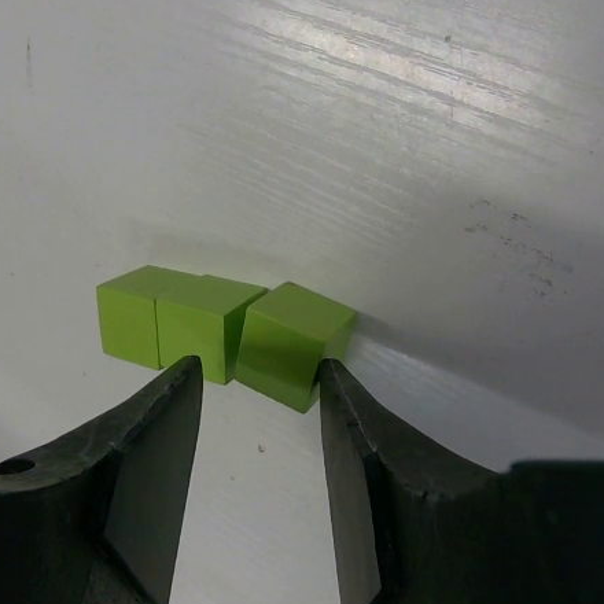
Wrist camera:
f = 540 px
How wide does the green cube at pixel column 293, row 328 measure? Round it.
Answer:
About 1 in.
